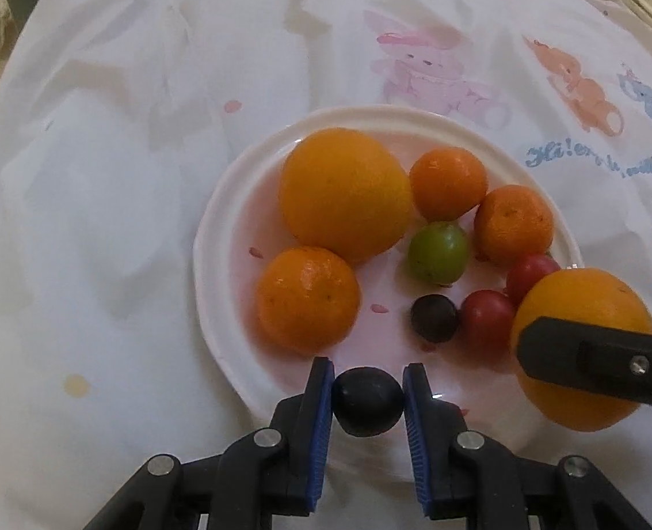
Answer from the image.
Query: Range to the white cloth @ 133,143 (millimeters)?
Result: 187 millimeters
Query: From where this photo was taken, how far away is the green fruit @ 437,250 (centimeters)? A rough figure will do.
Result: 16 centimeters
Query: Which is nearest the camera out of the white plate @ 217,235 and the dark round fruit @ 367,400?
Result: The dark round fruit
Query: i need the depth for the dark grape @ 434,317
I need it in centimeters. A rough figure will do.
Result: 15 centimeters
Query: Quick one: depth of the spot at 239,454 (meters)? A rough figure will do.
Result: 0.07 meters
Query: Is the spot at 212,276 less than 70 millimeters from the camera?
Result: No
